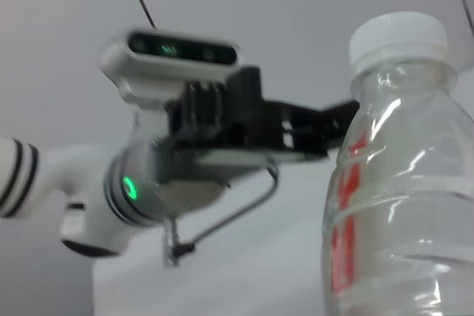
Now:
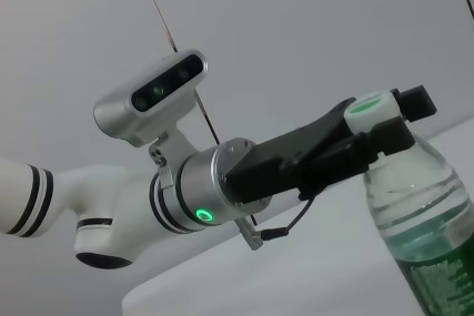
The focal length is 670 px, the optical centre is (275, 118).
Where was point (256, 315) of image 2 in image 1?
[230, 295]
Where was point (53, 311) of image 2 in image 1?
[23, 286]
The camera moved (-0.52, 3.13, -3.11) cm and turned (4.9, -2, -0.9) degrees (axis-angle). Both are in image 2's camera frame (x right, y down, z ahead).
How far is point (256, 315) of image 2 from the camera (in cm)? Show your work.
Same point in image 1: (230, 295)
Lens distortion: small
With the camera's turn undone = (230, 295) rotated by (-4.9, 2, 0.9) degrees = (249, 357)
Disparity in y = 357 − 315 = 42 px
Pixels from centre = 357 − 118 = 239 px
Depth = (focal length × move down − pixels from centre × move ahead) ÷ disparity = (670 × 3.13 − 239 × (-3.11)) ÷ 42 = (2097.1 − (-743.29)) ÷ 42 = 2840.39 ÷ 42 = 67.6 cm
